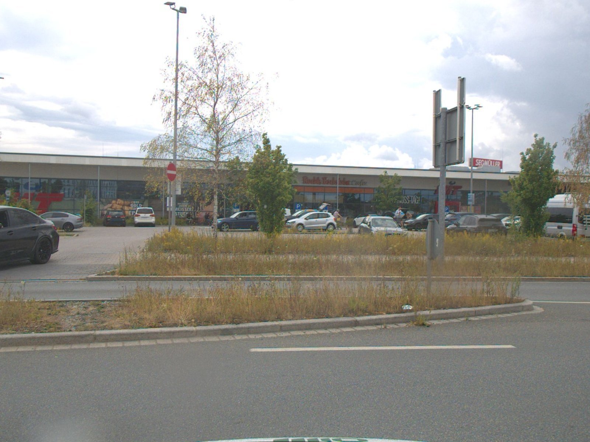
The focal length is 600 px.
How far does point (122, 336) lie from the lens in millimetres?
6522

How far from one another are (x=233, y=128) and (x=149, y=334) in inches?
682

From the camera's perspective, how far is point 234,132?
23.3 metres

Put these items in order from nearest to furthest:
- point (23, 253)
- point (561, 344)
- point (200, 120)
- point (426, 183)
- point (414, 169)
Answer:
point (561, 344), point (23, 253), point (200, 120), point (414, 169), point (426, 183)

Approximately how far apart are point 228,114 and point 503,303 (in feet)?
44.2

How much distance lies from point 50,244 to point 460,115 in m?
11.0

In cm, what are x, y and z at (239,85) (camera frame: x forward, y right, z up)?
(2149, -203, 468)

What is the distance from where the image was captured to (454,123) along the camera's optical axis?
15698mm

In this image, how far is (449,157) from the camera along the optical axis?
15.8 m

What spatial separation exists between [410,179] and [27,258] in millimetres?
63528

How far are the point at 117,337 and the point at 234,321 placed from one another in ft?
4.80

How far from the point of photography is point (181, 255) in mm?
15317

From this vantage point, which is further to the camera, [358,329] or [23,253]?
[23,253]

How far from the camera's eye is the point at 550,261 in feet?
56.1

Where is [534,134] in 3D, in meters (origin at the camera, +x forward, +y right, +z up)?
(28.97, 11.63, 4.02)

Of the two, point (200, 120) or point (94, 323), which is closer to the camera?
point (94, 323)

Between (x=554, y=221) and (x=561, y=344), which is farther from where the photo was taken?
(x=554, y=221)

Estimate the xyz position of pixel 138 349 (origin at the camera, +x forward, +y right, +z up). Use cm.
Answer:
(631, -166, -130)

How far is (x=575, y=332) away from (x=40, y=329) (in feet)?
21.5

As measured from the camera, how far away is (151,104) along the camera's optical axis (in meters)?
21.1

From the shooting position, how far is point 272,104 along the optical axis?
22.1 meters

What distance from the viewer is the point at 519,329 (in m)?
7.82

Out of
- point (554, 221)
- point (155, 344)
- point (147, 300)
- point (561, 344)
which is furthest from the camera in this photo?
point (554, 221)
